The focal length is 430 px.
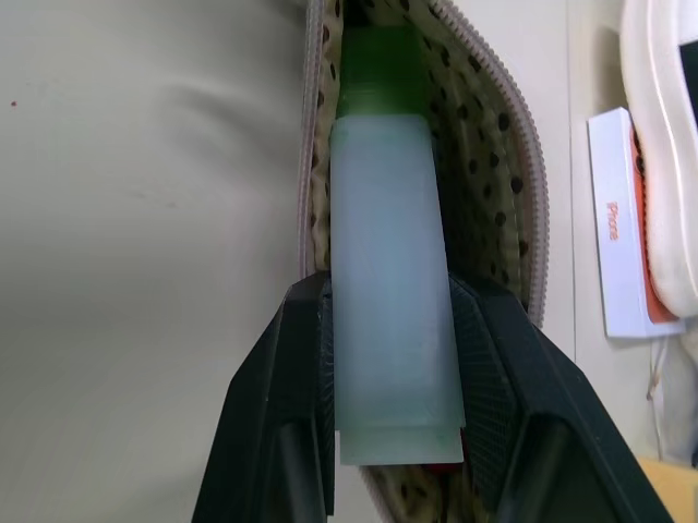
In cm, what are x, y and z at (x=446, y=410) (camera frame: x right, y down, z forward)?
(1.8, 2.6, 7.6)

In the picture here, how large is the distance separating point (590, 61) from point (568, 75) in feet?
0.146

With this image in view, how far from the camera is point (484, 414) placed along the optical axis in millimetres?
67

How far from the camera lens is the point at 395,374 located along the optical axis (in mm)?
78

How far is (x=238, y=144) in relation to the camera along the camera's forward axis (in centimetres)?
15.9

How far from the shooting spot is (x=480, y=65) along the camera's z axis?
0.287ft

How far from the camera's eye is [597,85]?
1.177ft

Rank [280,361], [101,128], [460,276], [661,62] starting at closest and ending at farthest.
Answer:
[280,361] → [460,276] → [101,128] → [661,62]

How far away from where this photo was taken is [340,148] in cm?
9.6

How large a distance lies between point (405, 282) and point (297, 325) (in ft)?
0.079

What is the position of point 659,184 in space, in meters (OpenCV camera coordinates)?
(0.232, -0.056, 0.313)

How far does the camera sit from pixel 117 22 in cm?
13.8

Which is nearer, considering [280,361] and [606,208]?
[280,361]

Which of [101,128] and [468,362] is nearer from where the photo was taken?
[468,362]

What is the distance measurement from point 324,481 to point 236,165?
0.121m

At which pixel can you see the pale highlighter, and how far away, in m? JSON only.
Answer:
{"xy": [387, 272], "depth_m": 0.085}

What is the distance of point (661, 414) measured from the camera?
35.2cm

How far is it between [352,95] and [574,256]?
26.8 centimetres
